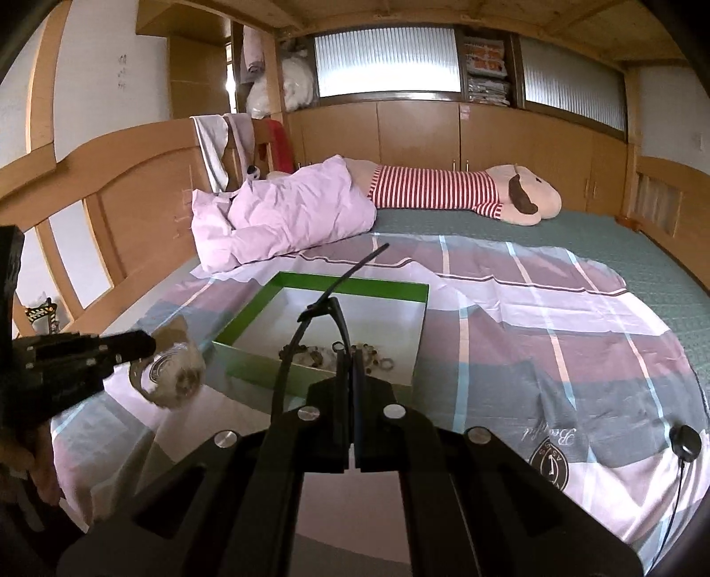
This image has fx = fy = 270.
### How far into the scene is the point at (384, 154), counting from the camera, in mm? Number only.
1177

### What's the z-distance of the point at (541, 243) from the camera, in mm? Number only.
697

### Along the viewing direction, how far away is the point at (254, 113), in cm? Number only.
113

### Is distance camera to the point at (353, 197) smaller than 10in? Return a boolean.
false

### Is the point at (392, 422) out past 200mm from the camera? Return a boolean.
false

